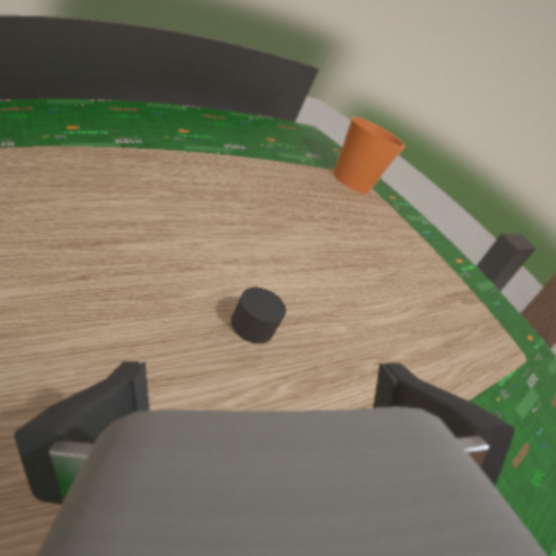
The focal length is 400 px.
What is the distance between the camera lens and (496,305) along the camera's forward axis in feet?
1.615

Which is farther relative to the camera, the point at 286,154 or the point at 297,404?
the point at 286,154

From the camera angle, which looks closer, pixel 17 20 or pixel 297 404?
pixel 297 404

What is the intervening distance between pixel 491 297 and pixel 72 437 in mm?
542

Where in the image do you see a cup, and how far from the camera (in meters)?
(365, 154), 0.529 meters

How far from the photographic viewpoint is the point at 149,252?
296 mm

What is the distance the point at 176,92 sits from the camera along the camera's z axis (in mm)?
638

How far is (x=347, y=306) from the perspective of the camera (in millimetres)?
343

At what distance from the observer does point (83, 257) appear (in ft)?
0.867

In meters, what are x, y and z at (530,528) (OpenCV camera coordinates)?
(0.204, 0.190, 0.229)

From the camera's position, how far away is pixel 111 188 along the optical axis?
0.342 metres

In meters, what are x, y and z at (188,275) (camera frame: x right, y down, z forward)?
(-0.066, -0.002, 0.293)

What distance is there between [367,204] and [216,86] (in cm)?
36.1

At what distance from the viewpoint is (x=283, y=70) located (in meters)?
0.724

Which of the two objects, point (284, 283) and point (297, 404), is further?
point (284, 283)

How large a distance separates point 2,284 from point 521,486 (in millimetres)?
419

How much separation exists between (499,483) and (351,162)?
43.9 cm

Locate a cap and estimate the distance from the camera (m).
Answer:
[258,316], 0.255 m

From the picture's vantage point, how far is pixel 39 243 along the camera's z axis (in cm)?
25.7
